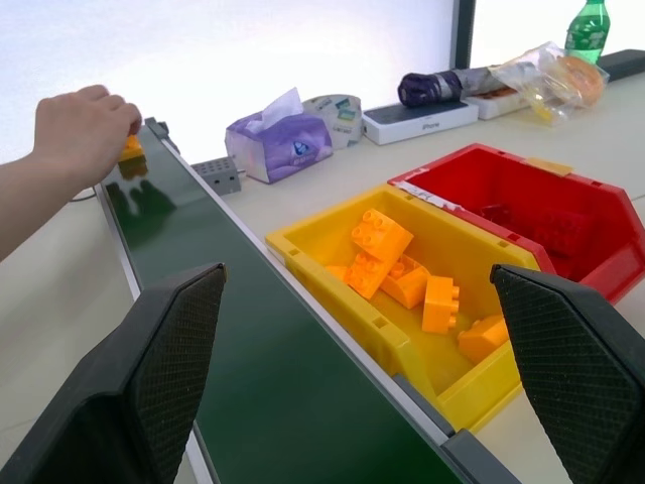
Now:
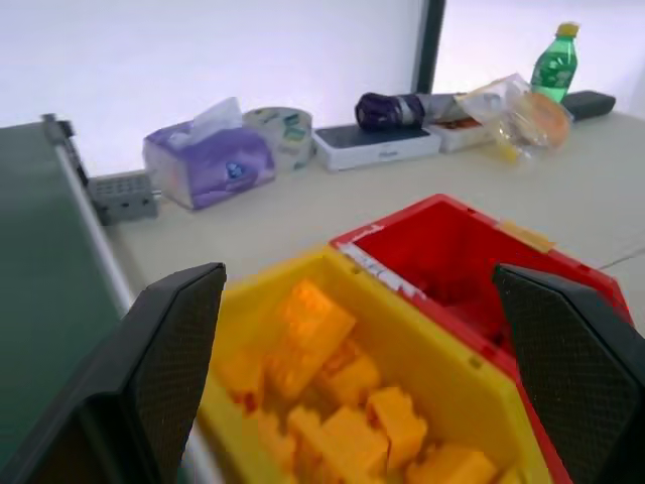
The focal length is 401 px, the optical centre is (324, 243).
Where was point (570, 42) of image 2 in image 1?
[602, 4]
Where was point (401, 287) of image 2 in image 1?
[445, 205]
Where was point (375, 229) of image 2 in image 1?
[422, 171]
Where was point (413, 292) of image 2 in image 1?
[455, 207]
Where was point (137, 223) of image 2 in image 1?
[225, 197]
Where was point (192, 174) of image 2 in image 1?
[267, 153]
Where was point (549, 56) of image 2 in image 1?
[581, 20]
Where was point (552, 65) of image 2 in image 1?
[585, 28]
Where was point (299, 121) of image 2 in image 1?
[350, 104]
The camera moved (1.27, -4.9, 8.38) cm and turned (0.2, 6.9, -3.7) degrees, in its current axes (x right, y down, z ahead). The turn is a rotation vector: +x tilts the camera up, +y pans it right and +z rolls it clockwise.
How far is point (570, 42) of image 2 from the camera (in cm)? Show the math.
Same point in image 1: (602, 4)
Lens distortion: small
With the camera's turn undone = (602, 4) rotated by (-0.2, -6.9, 3.7) degrees = (549, 39)
Parallax in x = 549 - 570 = -21 px
Pixels from centre = 549 - 324 = 225 px
Depth = (focal length * move right - pixels from centre * move ahead) / parallax = (401 * 1.27 - 225 * 8.38) / (-21) = (509.27 - 1885.5) / (-21) = -1376.23 / (-21) = 65.5 cm
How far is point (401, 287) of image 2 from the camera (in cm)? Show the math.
Same point in image 1: (445, 205)
Lens distortion: small
With the camera's turn undone = (445, 205) rotated by (-0.2, -6.9, 3.7) degrees = (396, 214)
Parallax in y = 214 - 287 = -73 px
Pixels from centre = 214 - 243 = -29 px
Depth = (focal length * move down - pixels from centre * move ahead) / parallax = (401 * (-4.9) - (-29) * 8.38) / (-73) = (-1964.9 - (-243.02)) / (-73) = -1721.88 / (-73) = 23.6 cm
